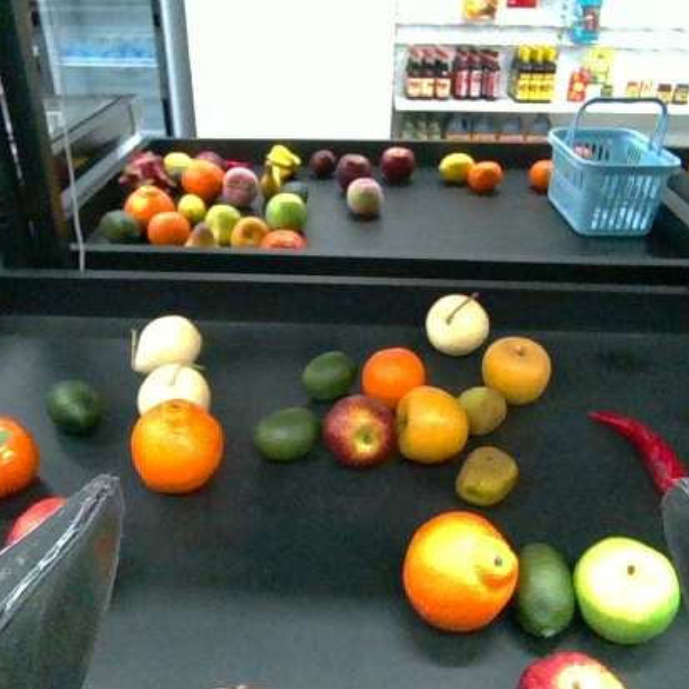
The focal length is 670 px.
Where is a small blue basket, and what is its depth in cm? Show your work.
Position in the image: (606, 194)
Edges: (553, 167), (679, 167)
Apparent size = 679 - 553 = 126 px
Actual size: about 27.2 cm
Distance = focal length * actual size / apparent size = 670 * 27.2 / 126 = 144.6 cm
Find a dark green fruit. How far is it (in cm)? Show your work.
Position in the image: (72, 402)
Edges: (45, 407), (104, 407)
Apparent size = 104 - 45 = 59 px
Actual size: about 6.6 cm
Distance = focal length * actual size / apparent size = 670 * 6.6 / 59 = 74.9 cm
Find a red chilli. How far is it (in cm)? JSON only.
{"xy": [664, 466], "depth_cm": 70.8}
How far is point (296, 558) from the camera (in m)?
0.63
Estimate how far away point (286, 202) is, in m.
1.36
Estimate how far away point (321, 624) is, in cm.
57.1
